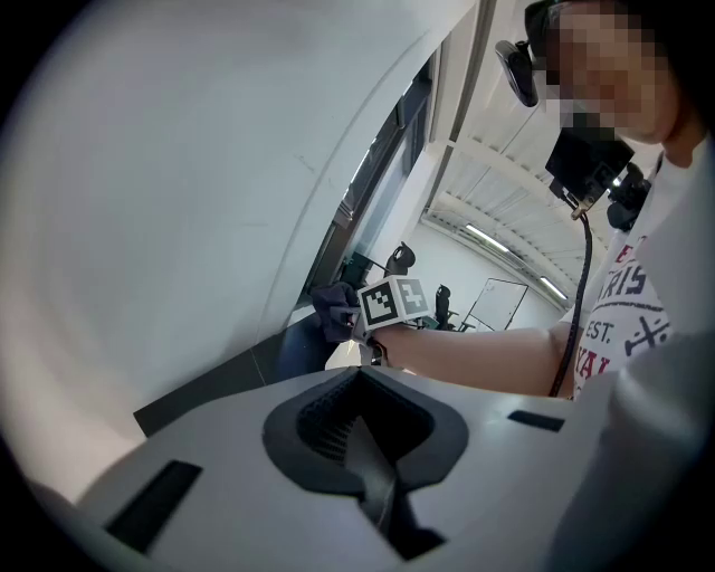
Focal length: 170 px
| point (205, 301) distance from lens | 0.15 m. |
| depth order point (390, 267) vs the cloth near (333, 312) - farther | Point (390, 267). |
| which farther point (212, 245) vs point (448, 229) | Point (448, 229). |
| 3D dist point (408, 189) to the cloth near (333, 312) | 1.99 m. |
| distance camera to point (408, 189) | 1.80 m. |
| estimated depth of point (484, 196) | 2.52 m. |
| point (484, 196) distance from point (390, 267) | 2.94 m. |
